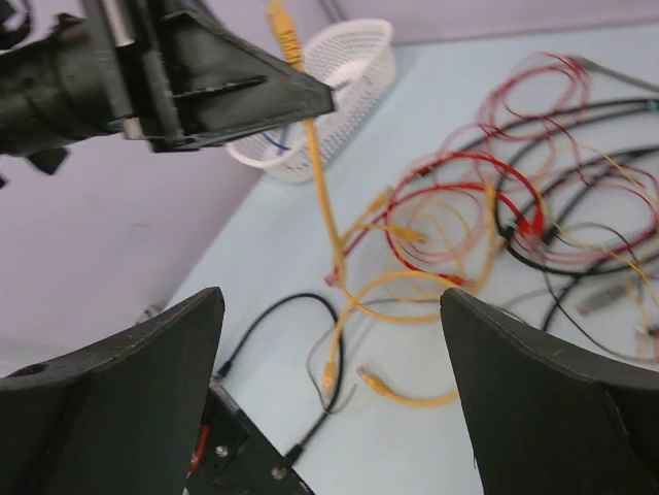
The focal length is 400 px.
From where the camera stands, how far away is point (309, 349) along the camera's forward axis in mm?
533

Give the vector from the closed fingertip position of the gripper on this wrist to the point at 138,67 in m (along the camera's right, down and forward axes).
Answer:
(-0.099, -0.110, 0.054)

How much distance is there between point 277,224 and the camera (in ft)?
2.342

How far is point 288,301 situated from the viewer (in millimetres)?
599

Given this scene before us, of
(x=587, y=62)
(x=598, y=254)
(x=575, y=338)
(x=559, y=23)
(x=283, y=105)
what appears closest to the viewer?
(x=283, y=105)

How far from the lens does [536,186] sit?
1.554 ft

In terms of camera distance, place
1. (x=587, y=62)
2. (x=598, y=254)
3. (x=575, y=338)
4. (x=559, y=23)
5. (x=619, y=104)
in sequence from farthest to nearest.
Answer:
(x=559, y=23)
(x=587, y=62)
(x=619, y=104)
(x=598, y=254)
(x=575, y=338)

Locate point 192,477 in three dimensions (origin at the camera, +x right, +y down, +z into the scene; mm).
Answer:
(-184, 296, 517)

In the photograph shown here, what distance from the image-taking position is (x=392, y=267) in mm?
529

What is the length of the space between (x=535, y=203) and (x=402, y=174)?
20.8 cm

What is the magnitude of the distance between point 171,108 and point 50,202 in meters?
0.574

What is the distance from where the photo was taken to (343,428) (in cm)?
45.0

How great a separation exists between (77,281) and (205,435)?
378 mm

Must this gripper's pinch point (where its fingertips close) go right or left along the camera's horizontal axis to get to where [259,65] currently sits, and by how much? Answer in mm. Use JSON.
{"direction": "left", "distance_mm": 37}

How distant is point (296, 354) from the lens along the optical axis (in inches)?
21.28

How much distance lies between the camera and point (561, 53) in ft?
1.849

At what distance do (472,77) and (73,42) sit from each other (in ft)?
1.919

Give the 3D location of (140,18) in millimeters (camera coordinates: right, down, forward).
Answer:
(-95, -113, 194)

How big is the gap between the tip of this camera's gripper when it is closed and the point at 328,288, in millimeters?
423

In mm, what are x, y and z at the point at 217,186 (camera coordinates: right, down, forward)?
(-237, -130, 820)

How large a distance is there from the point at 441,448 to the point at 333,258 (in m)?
0.296

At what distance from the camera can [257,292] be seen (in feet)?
2.126

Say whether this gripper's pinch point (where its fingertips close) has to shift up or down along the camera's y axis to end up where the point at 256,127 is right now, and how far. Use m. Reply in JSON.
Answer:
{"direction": "up", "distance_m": 0.082}

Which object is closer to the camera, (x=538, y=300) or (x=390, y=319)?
(x=538, y=300)

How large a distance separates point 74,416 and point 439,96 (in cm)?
69.0

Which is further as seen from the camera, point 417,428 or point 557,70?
point 557,70
